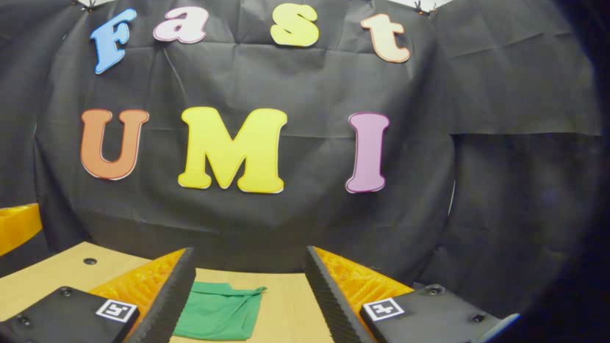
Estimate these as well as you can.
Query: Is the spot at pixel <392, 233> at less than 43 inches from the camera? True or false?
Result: True.
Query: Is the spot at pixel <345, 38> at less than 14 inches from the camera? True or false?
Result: False.
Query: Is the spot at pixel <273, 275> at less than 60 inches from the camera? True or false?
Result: True.
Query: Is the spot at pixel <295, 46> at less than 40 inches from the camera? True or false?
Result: True.
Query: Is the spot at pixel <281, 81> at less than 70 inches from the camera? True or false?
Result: True.
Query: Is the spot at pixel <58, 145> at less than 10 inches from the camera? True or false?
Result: False.
